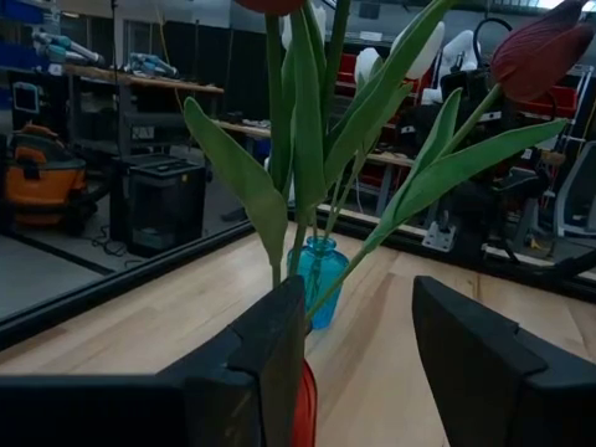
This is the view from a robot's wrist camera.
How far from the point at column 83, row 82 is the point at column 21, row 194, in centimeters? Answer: Close to 146.4 cm.
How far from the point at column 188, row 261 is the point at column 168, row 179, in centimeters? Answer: Close to 192.0 cm.
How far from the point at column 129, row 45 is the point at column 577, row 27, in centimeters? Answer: Close to 503.5 cm.
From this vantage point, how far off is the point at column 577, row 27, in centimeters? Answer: It's roughly 17.1 cm from the lens.
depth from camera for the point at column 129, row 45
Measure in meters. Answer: I'd say 4.447 m.
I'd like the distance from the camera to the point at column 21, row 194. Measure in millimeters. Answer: Maybe 2478 mm.
